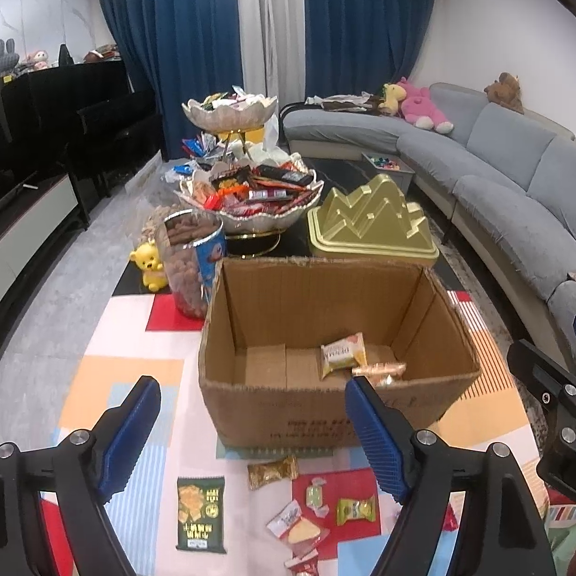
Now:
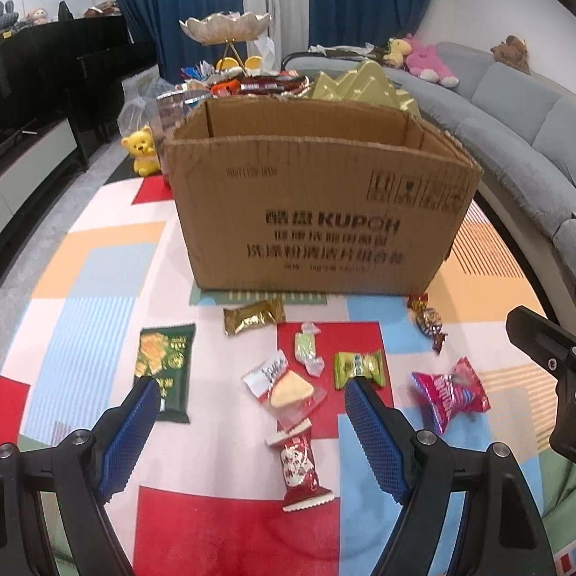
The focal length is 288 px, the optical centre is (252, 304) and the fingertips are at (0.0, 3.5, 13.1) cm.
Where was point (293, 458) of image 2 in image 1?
out of view
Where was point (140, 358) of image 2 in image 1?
[181, 507]
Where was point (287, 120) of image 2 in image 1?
[304, 283]
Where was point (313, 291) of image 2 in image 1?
[322, 446]
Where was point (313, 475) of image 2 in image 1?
out of view
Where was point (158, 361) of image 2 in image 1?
[198, 511]
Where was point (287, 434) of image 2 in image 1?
[300, 560]
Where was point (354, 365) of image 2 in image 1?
[352, 509]
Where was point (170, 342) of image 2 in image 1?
[205, 495]
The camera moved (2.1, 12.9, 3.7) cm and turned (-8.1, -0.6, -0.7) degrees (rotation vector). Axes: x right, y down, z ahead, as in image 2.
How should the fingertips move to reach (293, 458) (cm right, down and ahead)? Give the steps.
In image 1: out of view, so can't triangulate
Depth by eye ≈ 16.9 cm
Right of the camera ≈ 2.7 cm
Down from the camera ≈ 10.1 cm
Offset = (right, down, depth) − fingertips = (2.7, 10.1, 16.9) − (0.0, 3.5, 13.1) = (2.7, 6.6, 3.8) cm
Between the fingers? no
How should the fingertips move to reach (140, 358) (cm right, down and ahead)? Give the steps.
In image 1: (181, 507)
Lens distortion: too large to triangulate
Depth by eye ≈ 22.7 cm
Right of the camera ≈ -9.5 cm
Down from the camera ≈ 4.6 cm
Offset = (right, down, depth) − fingertips = (-9.5, 4.6, 22.7) − (0.0, 3.5, 13.1) = (-9.5, 1.1, 9.6) cm
Between the fingers? no
